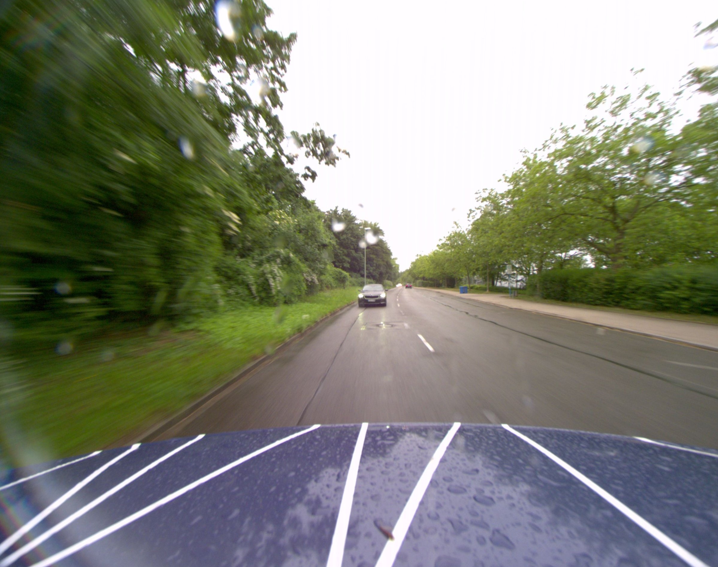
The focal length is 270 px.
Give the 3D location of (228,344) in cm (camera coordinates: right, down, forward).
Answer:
(-294, 139, 624)

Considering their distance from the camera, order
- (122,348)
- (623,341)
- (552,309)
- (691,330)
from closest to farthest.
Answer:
1. (122,348)
2. (623,341)
3. (691,330)
4. (552,309)

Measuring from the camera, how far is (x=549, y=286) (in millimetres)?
21952

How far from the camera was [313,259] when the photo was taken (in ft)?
55.2

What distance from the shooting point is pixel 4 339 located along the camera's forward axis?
3.99 meters

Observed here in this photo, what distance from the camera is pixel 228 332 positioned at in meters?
7.19

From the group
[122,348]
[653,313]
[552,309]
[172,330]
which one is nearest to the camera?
[122,348]

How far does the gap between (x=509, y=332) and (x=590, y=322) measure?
17.2 ft

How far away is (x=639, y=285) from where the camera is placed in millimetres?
13181

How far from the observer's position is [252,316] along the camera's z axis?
9.84m

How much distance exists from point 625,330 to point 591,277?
7.52 meters

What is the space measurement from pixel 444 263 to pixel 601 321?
1453 inches

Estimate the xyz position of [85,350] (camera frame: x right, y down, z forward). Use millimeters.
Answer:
(-4688, 1146, 4795)

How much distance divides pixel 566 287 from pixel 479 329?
49.0 ft

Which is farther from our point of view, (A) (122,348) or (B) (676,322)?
(B) (676,322)

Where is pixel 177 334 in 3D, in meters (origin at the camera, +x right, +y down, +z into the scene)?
(-4.06, 1.15, 6.22)

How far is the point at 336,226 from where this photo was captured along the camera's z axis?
52.1m

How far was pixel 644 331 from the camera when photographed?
9415 mm

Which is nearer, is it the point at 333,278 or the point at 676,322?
the point at 676,322

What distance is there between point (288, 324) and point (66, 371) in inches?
218

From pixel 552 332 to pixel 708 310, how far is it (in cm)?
680

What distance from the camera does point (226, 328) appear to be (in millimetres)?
7541

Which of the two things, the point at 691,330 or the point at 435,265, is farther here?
the point at 435,265
